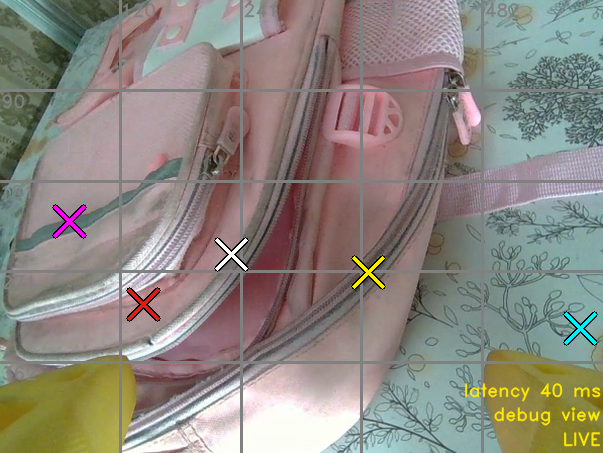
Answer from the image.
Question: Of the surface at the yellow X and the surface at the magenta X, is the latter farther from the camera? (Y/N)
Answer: Y.

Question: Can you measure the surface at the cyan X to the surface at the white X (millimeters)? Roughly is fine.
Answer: 161

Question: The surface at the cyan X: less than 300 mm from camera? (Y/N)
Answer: Y.

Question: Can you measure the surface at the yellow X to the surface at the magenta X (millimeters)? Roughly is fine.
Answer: 188

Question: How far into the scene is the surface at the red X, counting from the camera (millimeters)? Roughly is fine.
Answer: 184

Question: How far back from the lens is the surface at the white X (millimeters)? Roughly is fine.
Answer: 172

